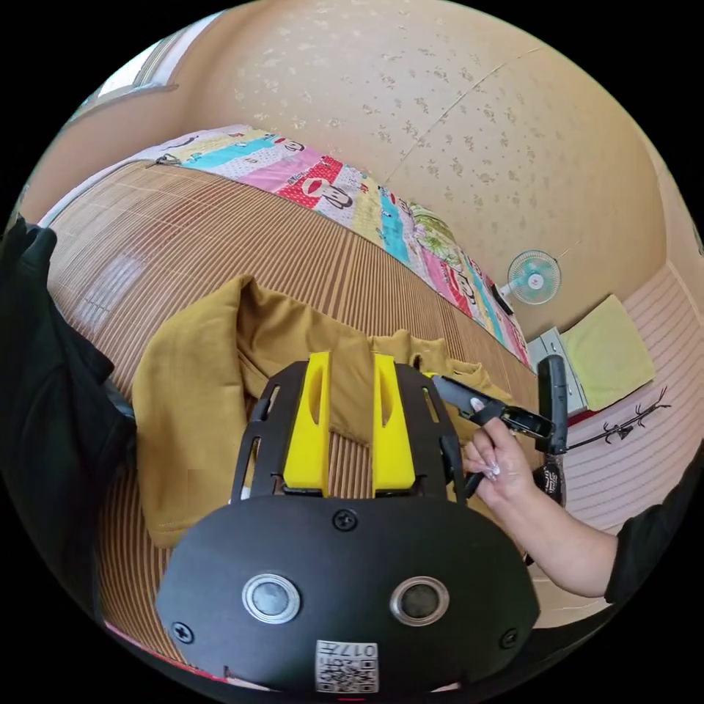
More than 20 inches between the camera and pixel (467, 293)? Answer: Yes.
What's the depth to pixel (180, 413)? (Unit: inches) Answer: 5.3 inches.
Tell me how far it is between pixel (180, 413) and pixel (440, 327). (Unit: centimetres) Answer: 50.3 centimetres.
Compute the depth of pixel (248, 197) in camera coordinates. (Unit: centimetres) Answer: 30.9 centimetres.
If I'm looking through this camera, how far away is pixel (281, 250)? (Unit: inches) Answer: 11.4 inches.
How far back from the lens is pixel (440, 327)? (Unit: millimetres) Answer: 470 millimetres.
